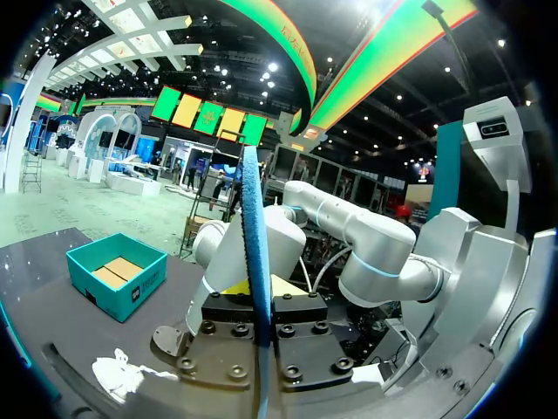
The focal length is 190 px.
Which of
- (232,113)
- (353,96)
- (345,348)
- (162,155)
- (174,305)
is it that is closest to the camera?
(174,305)

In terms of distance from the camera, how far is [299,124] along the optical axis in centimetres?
588.9

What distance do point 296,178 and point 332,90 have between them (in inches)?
148.21

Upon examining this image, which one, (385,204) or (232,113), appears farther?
(232,113)

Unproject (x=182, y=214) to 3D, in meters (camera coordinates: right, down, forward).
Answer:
(-2.378, 0.138, 4.462)

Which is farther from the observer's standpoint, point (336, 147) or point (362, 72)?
point (336, 147)

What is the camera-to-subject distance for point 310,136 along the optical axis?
6.469 meters

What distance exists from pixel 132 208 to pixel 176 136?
158.51 inches

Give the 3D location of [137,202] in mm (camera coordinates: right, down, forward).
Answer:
(-3579, -161, 3919)

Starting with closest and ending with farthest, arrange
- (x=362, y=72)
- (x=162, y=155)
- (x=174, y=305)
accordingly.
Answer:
(x=174, y=305) → (x=362, y=72) → (x=162, y=155)

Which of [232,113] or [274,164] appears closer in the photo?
[274,164]

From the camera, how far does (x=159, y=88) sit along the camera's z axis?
5275mm

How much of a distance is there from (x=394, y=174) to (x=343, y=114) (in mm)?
3461

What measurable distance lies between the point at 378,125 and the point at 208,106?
6.462 meters

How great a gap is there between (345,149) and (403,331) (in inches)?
281.47

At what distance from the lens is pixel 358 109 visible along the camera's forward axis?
16.236 feet

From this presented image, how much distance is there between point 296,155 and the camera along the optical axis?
2.256m

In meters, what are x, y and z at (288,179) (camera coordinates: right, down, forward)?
(0.190, -0.371, 2.291)

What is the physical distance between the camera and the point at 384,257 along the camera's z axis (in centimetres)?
28.2

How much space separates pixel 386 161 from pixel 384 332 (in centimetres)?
692.0

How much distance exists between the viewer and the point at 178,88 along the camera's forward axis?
557.4 cm

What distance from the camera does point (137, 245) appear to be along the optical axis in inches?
26.83

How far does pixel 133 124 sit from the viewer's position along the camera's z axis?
4046 mm
